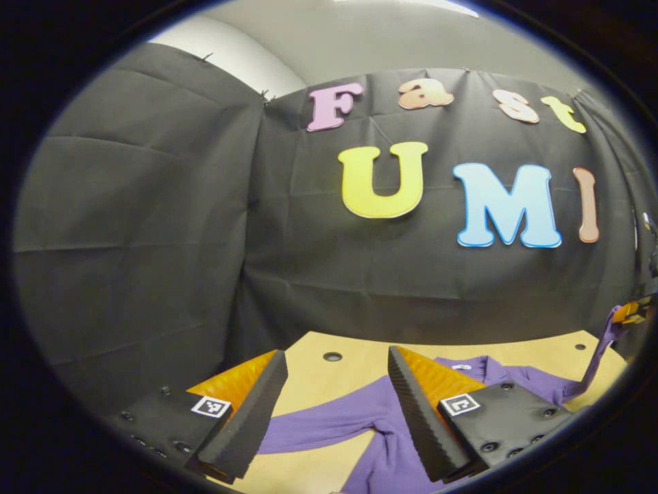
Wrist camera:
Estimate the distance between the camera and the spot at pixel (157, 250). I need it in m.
About 0.670 m
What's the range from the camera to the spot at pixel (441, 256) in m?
About 0.686 m
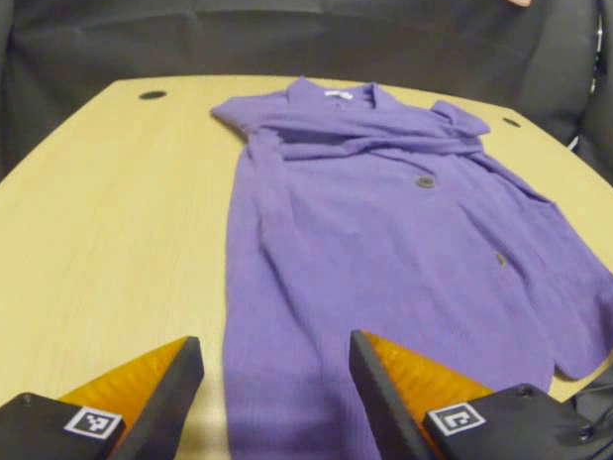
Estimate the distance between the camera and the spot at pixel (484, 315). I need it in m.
About 0.235 m
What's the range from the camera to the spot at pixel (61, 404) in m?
About 0.063 m
